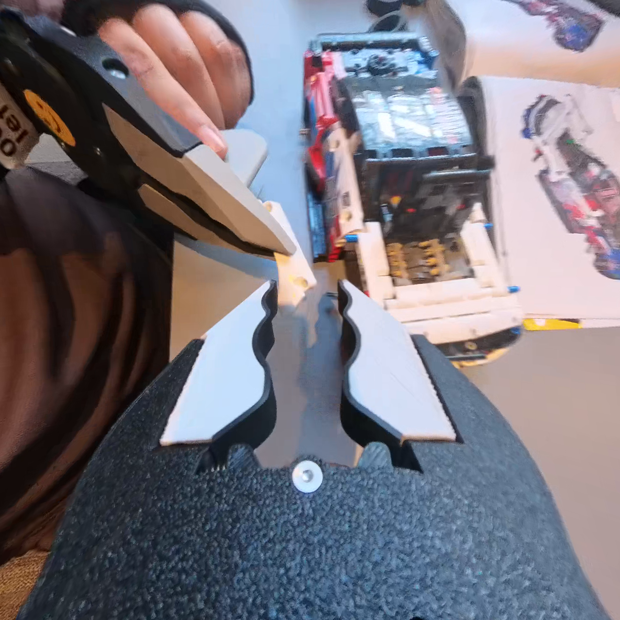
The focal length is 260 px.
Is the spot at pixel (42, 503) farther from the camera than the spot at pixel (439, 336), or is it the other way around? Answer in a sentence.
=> My answer is the spot at pixel (42, 503).
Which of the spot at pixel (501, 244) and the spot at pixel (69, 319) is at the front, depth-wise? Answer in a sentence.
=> That's the spot at pixel (69, 319).
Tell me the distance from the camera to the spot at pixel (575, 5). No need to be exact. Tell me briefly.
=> Depth: 30 centimetres.
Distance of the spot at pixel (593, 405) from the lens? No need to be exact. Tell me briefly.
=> Approximately 20 centimetres.
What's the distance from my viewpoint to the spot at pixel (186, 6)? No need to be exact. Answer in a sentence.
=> I'd estimate 13 centimetres.
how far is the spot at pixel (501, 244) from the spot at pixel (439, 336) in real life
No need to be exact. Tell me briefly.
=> About 13 centimetres, straight-line.
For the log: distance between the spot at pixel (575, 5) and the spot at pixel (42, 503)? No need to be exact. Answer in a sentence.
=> The distance is about 72 centimetres.
